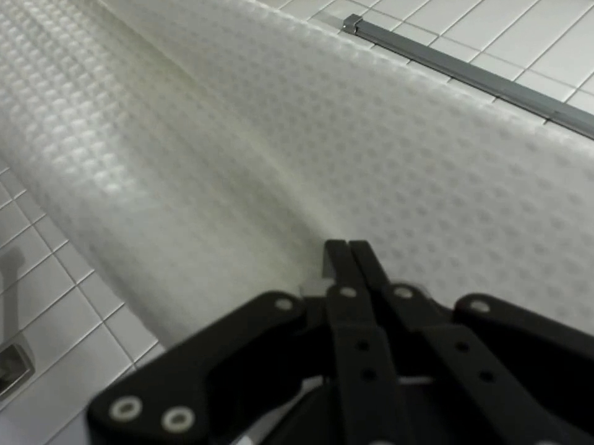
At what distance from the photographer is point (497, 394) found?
8.4cm

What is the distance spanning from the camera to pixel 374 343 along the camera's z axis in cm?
9.7

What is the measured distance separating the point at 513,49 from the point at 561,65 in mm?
72

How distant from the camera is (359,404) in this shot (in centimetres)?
7.8

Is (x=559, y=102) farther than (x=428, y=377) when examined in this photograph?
Yes

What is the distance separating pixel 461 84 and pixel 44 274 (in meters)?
0.671

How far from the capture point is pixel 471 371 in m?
0.091

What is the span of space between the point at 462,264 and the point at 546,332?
59mm

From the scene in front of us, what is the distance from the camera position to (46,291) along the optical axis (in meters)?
0.606

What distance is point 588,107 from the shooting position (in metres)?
0.636

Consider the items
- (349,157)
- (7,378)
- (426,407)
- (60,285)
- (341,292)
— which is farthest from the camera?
(60,285)

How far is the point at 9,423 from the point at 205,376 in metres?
0.566

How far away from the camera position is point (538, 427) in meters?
0.074

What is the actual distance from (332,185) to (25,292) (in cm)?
58.7

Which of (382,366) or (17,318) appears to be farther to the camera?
(17,318)

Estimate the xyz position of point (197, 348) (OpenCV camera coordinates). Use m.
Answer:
(-0.022, 0.028, 0.099)

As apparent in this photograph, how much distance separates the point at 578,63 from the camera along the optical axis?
2.240 ft

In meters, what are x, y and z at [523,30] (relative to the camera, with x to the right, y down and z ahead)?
(0.354, -0.302, 0.739)

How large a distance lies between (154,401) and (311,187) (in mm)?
123

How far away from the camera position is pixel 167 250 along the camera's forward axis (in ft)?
0.573

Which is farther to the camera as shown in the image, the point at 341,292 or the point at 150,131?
the point at 150,131

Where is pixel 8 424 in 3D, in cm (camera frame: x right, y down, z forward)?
(-33.7, 23.7, 51.0)

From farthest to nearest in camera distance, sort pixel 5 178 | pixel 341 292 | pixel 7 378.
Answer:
pixel 5 178 → pixel 7 378 → pixel 341 292
